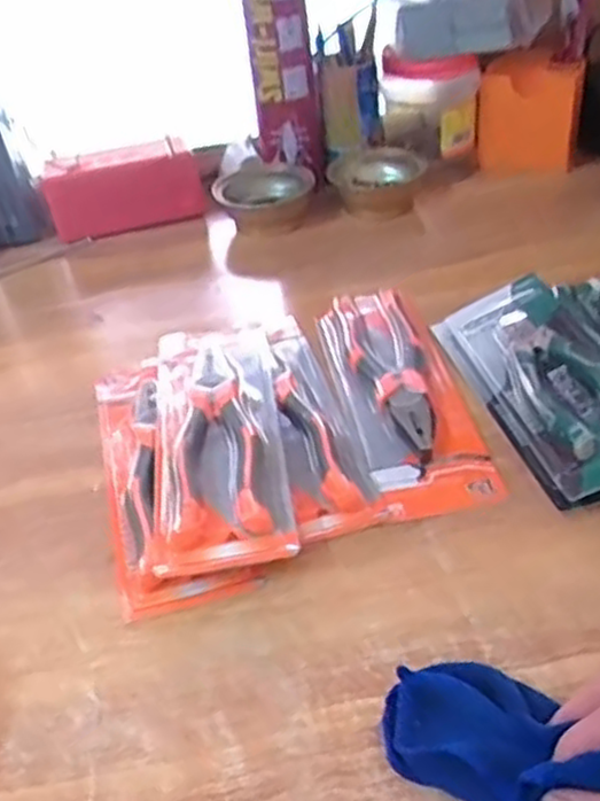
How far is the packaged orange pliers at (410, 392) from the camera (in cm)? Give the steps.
Edge pixels: (367, 294), (447, 513)
True span across the line of sight ≈ 17.0 cm
Span in pixels = √((447 − 367)² + (513 − 294)²) = 233 px
Focal length ≈ 830 px
Depth = focal length × true span ÷ span in pixels = 830 × 17.0 ÷ 233 = 60.6 cm
